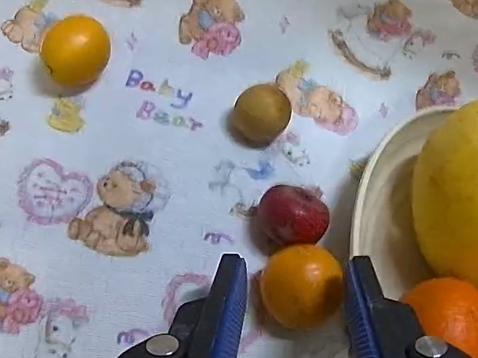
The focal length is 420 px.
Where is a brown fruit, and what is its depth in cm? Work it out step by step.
Pixel: (261, 114)
Opposite edges: (235, 100), (286, 127)
Apparent span = sqrt((286 - 235)^2 + (127 - 100)^2) = 58 px
Physical span: about 2.3 cm
Distance from the camera = focal length * physical span / apparent span = 420 * 2.3 / 58 = 16.7 cm
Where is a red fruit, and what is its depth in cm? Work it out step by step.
Pixel: (293, 215)
Opposite edges: (256, 216), (330, 216)
Apparent span = 330 - 256 = 74 px
Physical span: about 2.6 cm
Distance from the camera = focal length * physical span / apparent span = 420 * 2.6 / 74 = 14.8 cm
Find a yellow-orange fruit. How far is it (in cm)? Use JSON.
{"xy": [75, 49], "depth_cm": 14.3}
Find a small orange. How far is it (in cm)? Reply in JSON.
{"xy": [302, 286], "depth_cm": 12.8}
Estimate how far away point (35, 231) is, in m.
0.124
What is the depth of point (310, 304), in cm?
12.8
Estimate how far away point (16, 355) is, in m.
0.100
